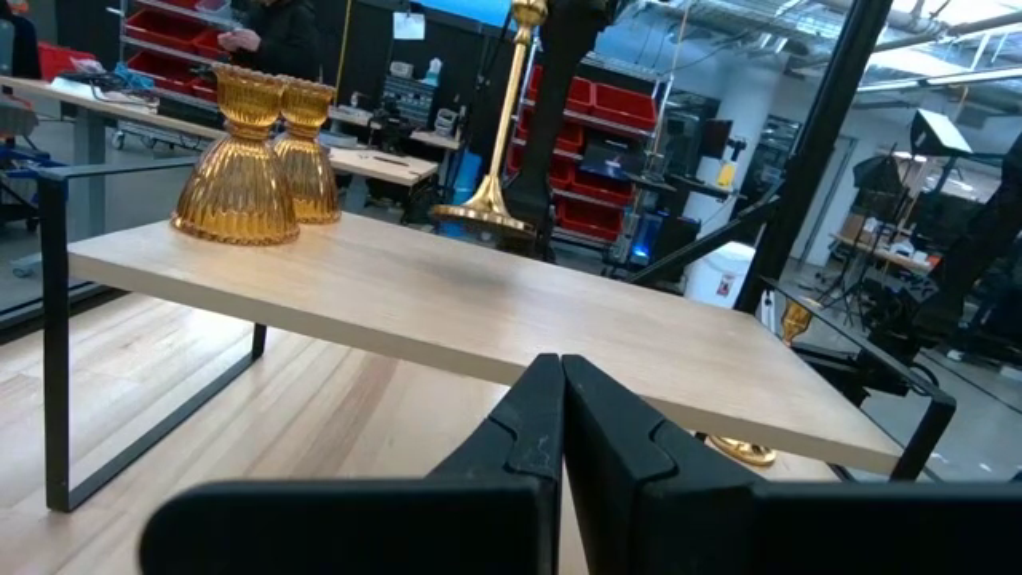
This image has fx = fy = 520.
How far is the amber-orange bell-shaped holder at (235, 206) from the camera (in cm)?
29.2
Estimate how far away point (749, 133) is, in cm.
377.8
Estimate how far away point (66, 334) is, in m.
0.239
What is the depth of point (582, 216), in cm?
441.4
